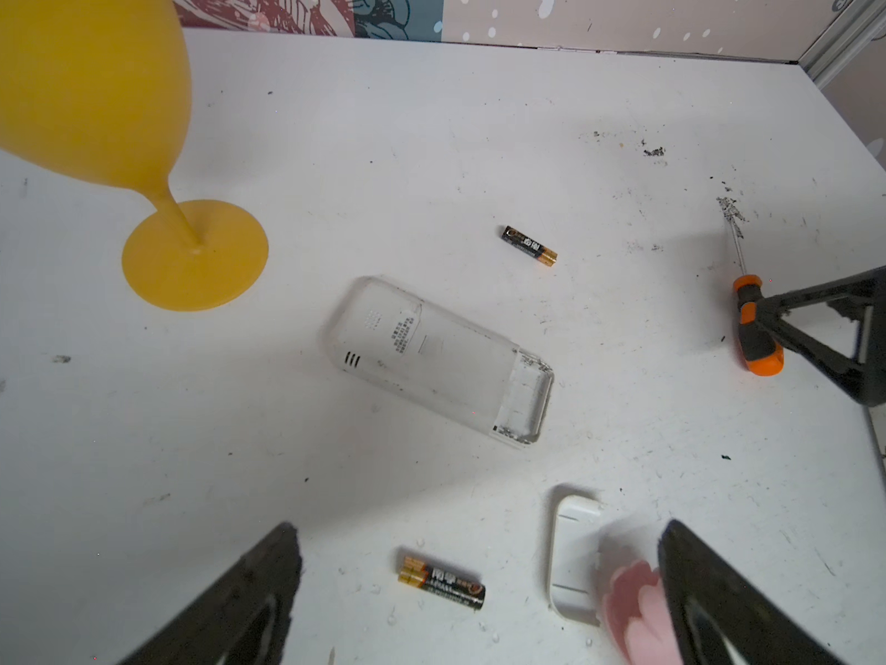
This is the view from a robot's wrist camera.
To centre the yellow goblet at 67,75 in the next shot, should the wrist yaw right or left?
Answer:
left
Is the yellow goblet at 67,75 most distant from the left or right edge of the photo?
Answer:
right
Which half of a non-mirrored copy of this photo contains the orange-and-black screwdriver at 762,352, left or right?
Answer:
right
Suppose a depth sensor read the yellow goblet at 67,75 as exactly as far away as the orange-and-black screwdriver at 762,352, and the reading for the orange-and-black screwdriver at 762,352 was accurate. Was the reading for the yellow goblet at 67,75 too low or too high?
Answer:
too high
